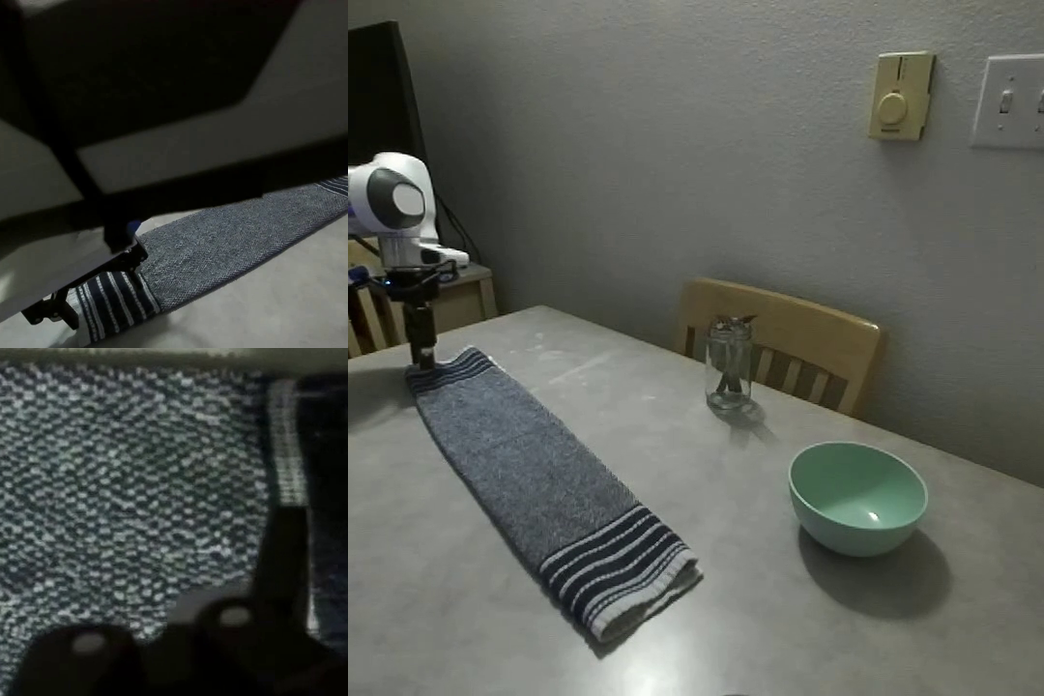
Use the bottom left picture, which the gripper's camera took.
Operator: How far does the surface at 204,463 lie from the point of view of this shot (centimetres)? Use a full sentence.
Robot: From the viewpoint of this photo, the surface at 204,463 is 20.6 cm away.
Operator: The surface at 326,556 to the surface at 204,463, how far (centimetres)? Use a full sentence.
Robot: Taking depth into account, the surface at 326,556 and the surface at 204,463 are 3.8 cm apart.
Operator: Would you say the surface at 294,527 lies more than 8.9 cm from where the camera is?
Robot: Yes
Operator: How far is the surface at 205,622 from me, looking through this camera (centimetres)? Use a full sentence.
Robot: The surface at 205,622 appears at a camera distance of 11.9 cm.
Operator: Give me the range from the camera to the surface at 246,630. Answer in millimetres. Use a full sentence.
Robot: The range from the camera to the surface at 246,630 is 115 mm.
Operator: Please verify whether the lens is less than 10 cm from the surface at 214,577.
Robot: No
